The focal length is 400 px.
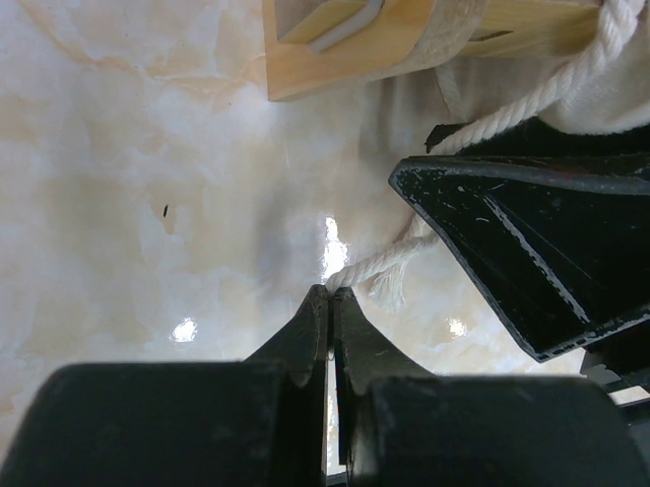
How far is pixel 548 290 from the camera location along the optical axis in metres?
0.119

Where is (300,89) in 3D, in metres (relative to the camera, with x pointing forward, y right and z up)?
(0.120, -0.009, 0.047)

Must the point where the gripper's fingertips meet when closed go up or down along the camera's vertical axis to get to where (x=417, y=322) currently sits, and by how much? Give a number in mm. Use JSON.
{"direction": "down", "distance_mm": 22}

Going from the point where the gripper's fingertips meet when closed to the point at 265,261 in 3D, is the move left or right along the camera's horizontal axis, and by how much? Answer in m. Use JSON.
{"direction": "left", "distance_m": 0.028}

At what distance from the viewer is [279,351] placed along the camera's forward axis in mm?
84

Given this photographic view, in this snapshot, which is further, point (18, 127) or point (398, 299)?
point (398, 299)

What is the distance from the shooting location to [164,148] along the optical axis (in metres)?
0.143

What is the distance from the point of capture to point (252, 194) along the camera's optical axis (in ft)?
0.521

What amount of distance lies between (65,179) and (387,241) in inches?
5.15

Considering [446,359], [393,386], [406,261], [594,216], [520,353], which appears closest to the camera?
[393,386]

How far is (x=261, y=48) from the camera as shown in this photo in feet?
0.482

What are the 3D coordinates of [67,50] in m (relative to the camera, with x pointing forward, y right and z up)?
(0.126, -0.084, 0.062)

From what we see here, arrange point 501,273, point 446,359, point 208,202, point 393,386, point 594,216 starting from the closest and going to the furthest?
point 393,386
point 594,216
point 501,273
point 208,202
point 446,359

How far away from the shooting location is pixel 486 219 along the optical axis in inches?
5.00

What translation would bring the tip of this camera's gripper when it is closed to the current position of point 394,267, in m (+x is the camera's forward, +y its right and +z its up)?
(0.038, 0.029, 0.008)

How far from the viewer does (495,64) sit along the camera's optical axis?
0.186 m

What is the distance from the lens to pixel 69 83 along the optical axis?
0.128 metres

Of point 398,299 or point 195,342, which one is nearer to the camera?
point 195,342

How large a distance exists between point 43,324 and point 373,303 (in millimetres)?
135

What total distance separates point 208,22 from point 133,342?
0.123 meters

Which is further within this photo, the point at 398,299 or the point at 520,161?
the point at 398,299

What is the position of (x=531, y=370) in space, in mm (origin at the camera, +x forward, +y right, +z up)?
(33, 17, -11)

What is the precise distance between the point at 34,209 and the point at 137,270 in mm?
39

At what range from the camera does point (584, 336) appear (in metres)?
0.113

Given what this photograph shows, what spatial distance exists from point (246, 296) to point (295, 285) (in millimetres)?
22

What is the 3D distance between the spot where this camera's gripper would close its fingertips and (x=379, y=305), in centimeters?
5.3

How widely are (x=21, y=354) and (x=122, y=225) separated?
0.059m
